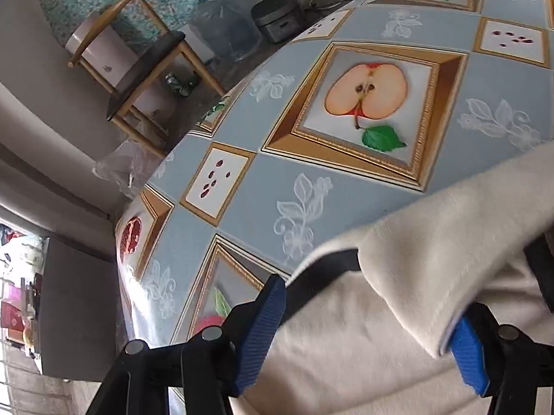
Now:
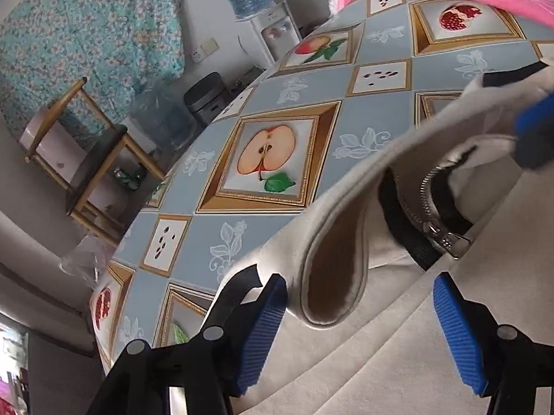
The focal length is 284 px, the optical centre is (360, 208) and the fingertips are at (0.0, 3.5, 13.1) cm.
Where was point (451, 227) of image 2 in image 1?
out of view
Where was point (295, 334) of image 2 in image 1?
[383, 349]
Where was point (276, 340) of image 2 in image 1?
[351, 348]
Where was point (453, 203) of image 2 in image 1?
out of view
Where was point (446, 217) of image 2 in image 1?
out of view
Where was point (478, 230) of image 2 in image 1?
out of view
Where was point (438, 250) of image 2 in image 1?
out of view
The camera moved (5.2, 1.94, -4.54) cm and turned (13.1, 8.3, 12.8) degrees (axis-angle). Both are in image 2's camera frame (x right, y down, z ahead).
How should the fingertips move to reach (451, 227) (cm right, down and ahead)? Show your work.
Same point in image 1: out of view, so can't triangulate
Depth by eye ≈ 16.5 cm
Right of the camera ≈ 5.5 cm
Down from the camera ≈ 1.1 cm
Offset = (right, down, depth) − fingertips = (5.5, 1.1, 16.5) − (0.0, 3.5, 13.1) = (5.5, -2.4, 3.4) cm
Is that point where the fingertips would close? no
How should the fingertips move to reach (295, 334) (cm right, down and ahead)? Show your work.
Same point in image 1: (383, 349)
Lens distortion: large, but it has little effect on this depth
Corrected for the turn = (383, 349) rotated by (-13.1, -8.3, -12.8) degrees = (385, 434)
Disparity in y = 434 − 334 = 100 px
Pixels from centre = 434 − 208 = 226 px
Depth = (focal length × move down − pixels from centre × move ahead) ÷ disparity = (284 × 1.94 − 226 × (-4.54)) ÷ 100 = (550.96 − (-1026.04)) ÷ 100 = 1577 ÷ 100 = 15.8 cm
Right of the camera ≈ -4.0 cm
Down from the camera ≈ 7.7 cm
Offset = (right, down, depth) − fingertips = (-4.0, 7.7, 15.8) − (0.0, 3.5, 13.1) = (-4.0, 4.2, 2.7) cm
Is that point where the fingertips would close? no
